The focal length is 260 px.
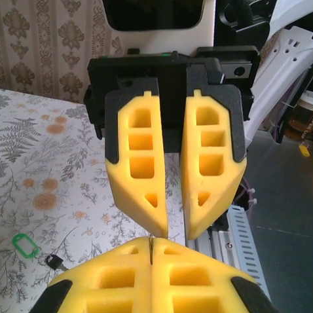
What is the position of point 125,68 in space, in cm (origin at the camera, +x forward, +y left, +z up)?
(13.0, 1.6, 4.6)

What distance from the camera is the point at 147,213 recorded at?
0.103 metres

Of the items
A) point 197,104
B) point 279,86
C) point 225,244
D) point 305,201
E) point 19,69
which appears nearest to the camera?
point 197,104

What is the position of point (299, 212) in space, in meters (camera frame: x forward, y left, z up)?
(0.562, -0.309, -0.122)

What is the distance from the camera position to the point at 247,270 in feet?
1.408

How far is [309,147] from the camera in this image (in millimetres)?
770

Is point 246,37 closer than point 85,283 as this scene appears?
No

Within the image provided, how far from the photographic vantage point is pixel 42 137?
0.569 m

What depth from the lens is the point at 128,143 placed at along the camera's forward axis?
0.113 meters

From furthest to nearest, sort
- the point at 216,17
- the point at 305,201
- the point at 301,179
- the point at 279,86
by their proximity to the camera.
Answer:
the point at 301,179
the point at 305,201
the point at 279,86
the point at 216,17

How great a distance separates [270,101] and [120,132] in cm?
36.3

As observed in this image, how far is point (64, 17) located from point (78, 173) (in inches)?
15.85

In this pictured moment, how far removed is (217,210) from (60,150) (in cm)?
50.1

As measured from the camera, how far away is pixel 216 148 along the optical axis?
0.369ft

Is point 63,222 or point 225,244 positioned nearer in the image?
point 63,222

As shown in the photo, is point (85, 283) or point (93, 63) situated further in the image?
point (93, 63)

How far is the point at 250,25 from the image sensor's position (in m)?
0.230

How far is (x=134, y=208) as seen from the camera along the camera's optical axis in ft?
0.357

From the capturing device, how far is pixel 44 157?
1.720 feet

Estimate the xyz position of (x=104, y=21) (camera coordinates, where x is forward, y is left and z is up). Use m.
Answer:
(0.625, 0.128, 0.336)

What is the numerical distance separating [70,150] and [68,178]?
86 millimetres

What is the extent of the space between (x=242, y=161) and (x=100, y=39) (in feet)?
2.127

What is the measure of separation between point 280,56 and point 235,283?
41.9 cm
